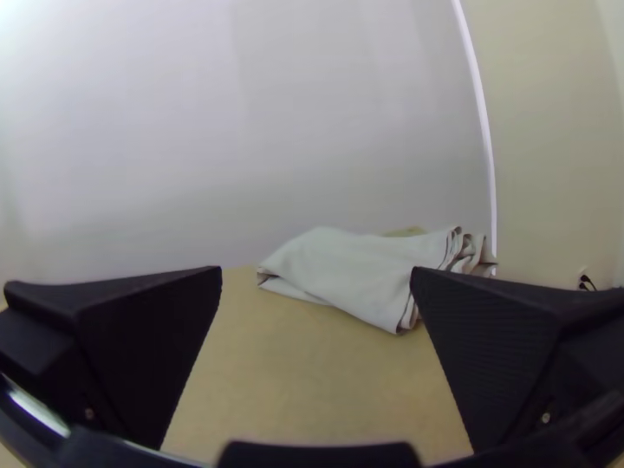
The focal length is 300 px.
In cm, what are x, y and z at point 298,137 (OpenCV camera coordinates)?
(-2.8, -19.7, 58.9)

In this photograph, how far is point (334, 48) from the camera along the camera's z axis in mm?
537

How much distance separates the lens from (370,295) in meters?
0.335

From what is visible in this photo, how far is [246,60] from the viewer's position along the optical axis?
528mm

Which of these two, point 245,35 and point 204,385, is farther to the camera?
point 245,35

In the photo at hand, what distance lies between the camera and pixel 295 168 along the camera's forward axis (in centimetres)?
60.8

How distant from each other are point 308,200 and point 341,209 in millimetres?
75

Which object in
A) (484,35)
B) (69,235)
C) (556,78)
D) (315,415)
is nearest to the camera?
(315,415)

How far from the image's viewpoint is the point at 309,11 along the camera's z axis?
1.657 feet

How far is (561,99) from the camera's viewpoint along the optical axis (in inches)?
15.92

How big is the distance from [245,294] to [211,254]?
0.229 metres

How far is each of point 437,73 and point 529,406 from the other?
710 mm

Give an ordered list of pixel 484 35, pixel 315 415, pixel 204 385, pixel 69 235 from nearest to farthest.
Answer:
pixel 315 415
pixel 204 385
pixel 484 35
pixel 69 235

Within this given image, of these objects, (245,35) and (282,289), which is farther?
(245,35)

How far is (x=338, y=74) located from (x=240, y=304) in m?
0.482

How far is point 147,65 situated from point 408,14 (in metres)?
0.609

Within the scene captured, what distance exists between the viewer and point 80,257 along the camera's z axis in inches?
24.37

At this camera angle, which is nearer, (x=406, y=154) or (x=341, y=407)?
(x=341, y=407)

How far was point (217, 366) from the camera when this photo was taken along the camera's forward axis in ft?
0.972

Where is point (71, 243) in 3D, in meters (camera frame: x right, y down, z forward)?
(-0.643, 0.048, 0.606)

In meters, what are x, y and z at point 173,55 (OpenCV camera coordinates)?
(-0.305, -0.373, 0.507)

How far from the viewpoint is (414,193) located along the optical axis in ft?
2.140

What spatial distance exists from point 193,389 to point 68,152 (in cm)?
66.0
